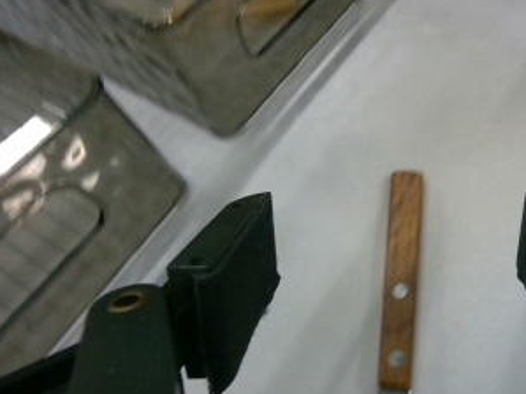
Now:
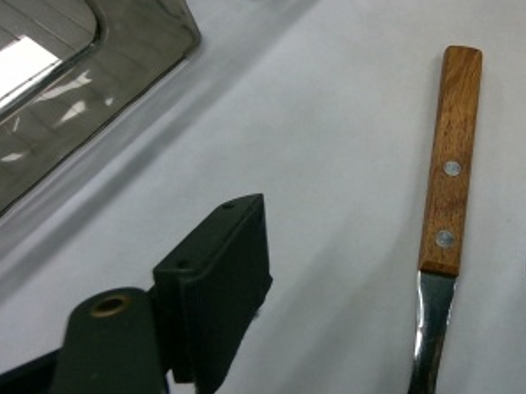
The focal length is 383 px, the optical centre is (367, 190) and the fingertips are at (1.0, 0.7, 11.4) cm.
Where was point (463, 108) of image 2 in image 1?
[407, 231]
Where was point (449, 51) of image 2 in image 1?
[394, 177]
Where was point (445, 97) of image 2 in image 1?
[393, 222]
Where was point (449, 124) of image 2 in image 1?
[396, 248]
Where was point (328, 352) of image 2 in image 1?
out of view
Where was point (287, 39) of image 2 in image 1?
[259, 176]
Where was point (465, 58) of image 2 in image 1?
[407, 184]
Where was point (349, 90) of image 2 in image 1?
[313, 218]
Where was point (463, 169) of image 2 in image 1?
[410, 290]
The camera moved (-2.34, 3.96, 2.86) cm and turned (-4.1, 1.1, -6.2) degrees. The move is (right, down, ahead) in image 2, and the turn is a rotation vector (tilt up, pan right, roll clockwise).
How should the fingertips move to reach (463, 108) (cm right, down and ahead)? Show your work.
Match in image 1: (407, 231)
Lens distortion: small
Without the rotation = (407, 231) rotated by (4.1, -1.1, 6.2) degrees = (396, 207)
Shift in y = 207 − 108 = 99 px
Pixels from centre = 207 − 190 = 17 px
Depth = (focal length × move down − pixels from centre × move ahead) / shift = (383 × 3.96 − 17 × 2.86) / 99 = (1516.68 − 48.62) / 99 = 1468.06 / 99 = 14.8 cm
Right of the camera = (x − centre x) × depth / focal length = (463 − 367) × 14.8 / 383 = 3.7 cm
Down from the camera = (y − centre y) × depth / focal length = (108 − 190) × 14.8 / 383 = -3.2 cm
Offset = (right, down, depth) − fingertips = (3.7, -3.2, 14.8) − (1.0, 0.7, 11.4) = (2.7, -3.9, 3.4) cm
If I closed now, would that point be between the fingertips? no
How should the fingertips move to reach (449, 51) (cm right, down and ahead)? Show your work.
Match in image 1: (394, 177)
Lens distortion: small
Without the rotation = (394, 177) rotated by (4.1, -1.1, 6.2) degrees = (389, 152)
Shift in y = 152 − 51 = 101 px
Pixels from centre = 152 − 190 = -38 px
Depth = (focal length × move down − pixels from centre × move ahead) / shift = (383 × 3.96 − (-38) × 2.86) / 101 = (1516.68 − (-108.68)) / 101 = 1625.36 / 101 = 16.1 cm
Right of the camera = (x − centre x) × depth / focal length = (449 − 367) × 16.1 / 383 = 3.4 cm
Down from the camera = (y − centre y) × depth / focal length = (51 − 190) × 16.1 / 383 = -5.8 cm
Offset = (right, down, depth) − fingertips = (3.4, -5.8, 16.1) − (1.0, 0.7, 11.4) = (2.4, -6.5, 4.7) cm
If I closed now, would that point be between the fingertips? no
